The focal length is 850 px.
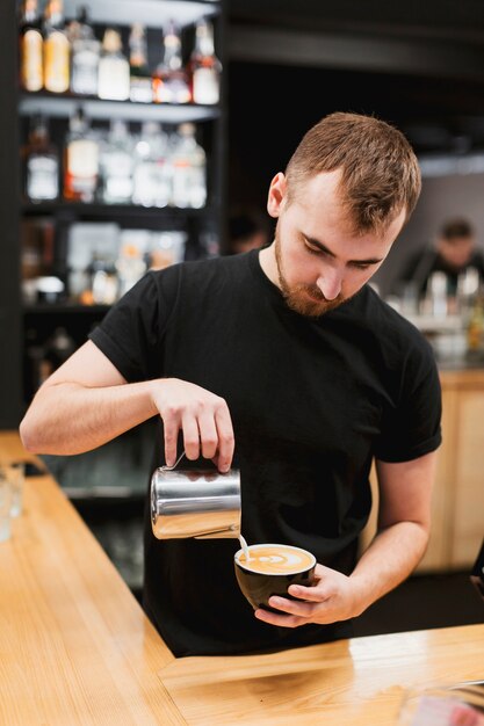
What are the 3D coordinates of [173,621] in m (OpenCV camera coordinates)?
(-0.12, 0.47, 1.53)

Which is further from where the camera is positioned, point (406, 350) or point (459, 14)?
point (459, 14)

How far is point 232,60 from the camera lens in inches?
169

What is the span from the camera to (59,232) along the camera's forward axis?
3.59 meters

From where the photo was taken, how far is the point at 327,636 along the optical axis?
158cm

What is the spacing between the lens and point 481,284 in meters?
6.18

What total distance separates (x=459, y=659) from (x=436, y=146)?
8613 millimetres

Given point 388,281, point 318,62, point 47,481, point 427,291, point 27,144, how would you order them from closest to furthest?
point 47,481, point 27,144, point 318,62, point 427,291, point 388,281

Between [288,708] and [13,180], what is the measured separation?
2.52 m

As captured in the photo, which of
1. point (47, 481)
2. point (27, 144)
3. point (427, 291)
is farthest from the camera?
point (427, 291)

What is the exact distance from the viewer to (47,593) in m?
1.65

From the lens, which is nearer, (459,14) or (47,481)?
(47,481)

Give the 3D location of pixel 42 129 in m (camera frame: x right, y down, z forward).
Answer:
(-0.80, -0.94, 3.40)

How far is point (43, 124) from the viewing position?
345 centimetres

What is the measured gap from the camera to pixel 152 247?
12.3ft

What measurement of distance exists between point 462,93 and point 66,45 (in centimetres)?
388

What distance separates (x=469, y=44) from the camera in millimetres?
4523

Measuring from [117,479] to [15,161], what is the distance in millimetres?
1354

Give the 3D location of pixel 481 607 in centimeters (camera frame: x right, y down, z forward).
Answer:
(106, 108, 376)

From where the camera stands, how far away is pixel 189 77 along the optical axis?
3527 mm

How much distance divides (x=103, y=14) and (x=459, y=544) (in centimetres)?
289

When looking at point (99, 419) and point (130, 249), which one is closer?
point (99, 419)

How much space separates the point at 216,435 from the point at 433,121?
24.1 feet
